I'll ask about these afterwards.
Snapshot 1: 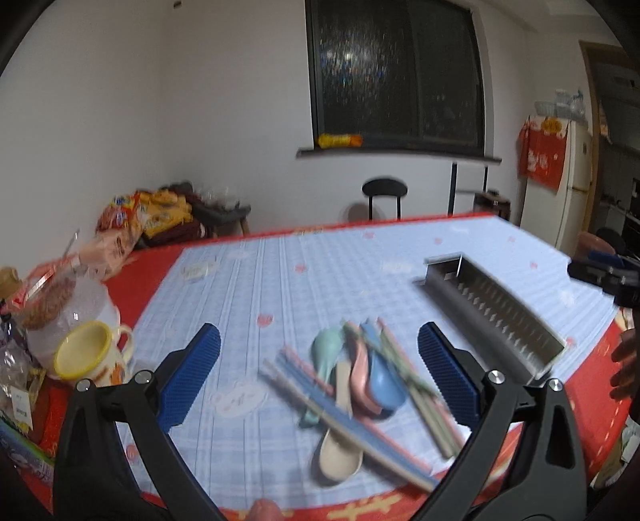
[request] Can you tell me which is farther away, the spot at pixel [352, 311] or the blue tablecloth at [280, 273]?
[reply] The blue tablecloth at [280, 273]
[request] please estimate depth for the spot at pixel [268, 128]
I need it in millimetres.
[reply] 1184 millimetres
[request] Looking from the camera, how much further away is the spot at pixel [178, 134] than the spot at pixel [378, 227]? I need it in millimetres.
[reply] 401 millimetres
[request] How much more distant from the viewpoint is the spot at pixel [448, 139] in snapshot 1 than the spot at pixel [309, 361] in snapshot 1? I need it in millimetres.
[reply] 1213 millimetres
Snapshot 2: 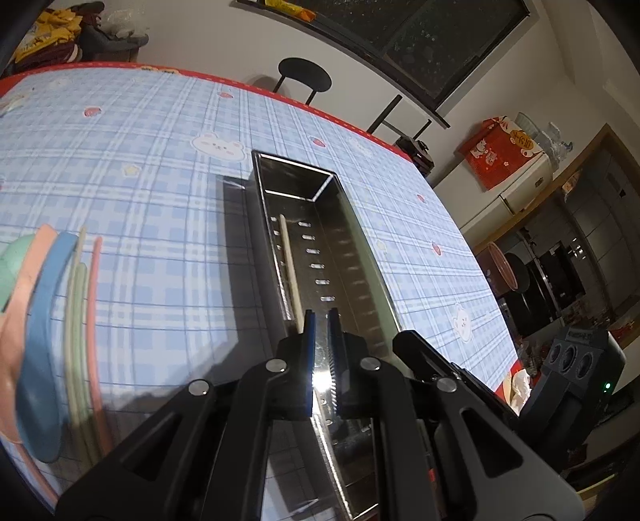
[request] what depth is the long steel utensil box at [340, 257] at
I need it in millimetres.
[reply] 230 millimetres
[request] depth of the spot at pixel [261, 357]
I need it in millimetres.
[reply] 148 millimetres
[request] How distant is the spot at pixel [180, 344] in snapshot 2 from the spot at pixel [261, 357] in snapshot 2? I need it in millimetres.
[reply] 53 millimetres
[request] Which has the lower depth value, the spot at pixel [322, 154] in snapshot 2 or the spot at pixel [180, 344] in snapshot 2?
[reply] The spot at pixel [180, 344] in snapshot 2
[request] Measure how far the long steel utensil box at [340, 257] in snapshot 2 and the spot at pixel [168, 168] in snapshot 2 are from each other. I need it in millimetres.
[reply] 186 millimetres
